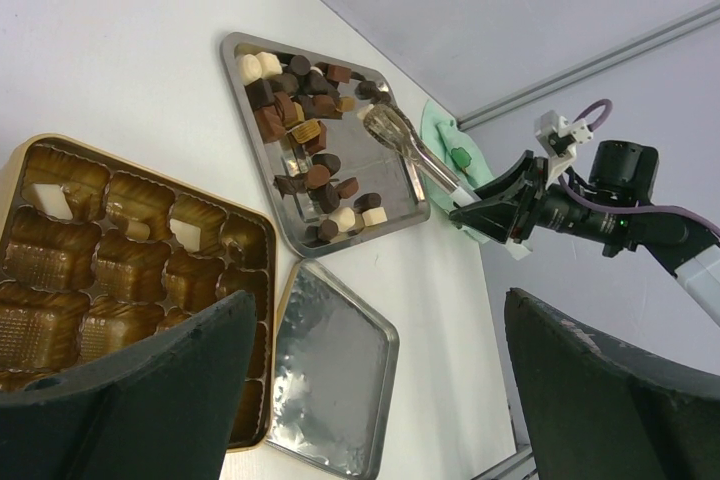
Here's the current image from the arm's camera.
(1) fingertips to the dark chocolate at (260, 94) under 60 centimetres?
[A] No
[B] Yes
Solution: B
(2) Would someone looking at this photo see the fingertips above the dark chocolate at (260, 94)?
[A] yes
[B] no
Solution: B
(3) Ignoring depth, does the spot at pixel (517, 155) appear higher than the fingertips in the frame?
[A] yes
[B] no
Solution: A
